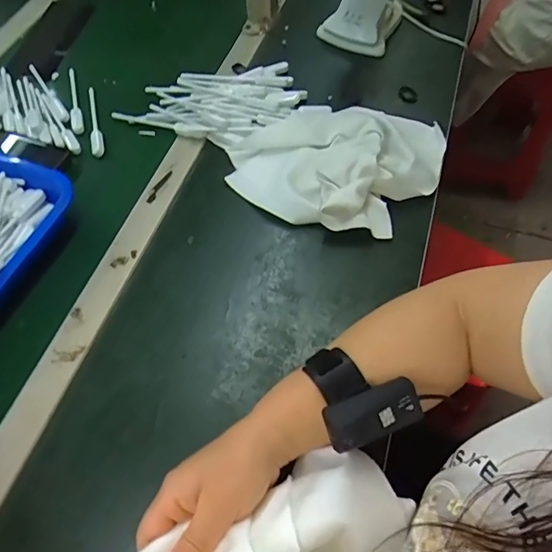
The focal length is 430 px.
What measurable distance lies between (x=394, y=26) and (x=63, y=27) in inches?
21.69

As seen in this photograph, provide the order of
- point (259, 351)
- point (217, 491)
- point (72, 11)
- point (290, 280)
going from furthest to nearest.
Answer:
point (72, 11)
point (290, 280)
point (259, 351)
point (217, 491)

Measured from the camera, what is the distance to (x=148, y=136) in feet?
1.953

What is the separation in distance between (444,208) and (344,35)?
2.750ft

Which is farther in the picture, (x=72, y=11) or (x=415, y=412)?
(x=72, y=11)

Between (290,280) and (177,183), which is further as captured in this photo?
(177,183)

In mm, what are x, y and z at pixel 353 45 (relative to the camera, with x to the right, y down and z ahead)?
(116, -347, 650)

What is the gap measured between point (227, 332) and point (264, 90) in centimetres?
34.2

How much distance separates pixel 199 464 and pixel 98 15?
30.76 inches

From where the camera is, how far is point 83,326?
445mm

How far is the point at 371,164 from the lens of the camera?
18.82 inches

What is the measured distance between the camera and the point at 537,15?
88.1cm

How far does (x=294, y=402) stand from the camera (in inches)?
12.99

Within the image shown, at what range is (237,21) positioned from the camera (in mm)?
720

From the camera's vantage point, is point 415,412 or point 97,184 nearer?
point 415,412

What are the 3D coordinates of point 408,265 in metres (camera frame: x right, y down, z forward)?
(0.137, -0.011, 0.448)

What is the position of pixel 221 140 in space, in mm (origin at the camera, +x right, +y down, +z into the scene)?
(-70, -175, 560)

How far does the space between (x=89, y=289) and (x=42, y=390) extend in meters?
0.110

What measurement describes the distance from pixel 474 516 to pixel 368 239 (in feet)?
0.916

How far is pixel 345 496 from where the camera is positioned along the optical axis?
0.297m

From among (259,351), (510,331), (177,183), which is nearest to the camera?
(510,331)

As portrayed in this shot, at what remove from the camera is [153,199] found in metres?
0.522

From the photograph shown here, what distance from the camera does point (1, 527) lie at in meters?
0.349
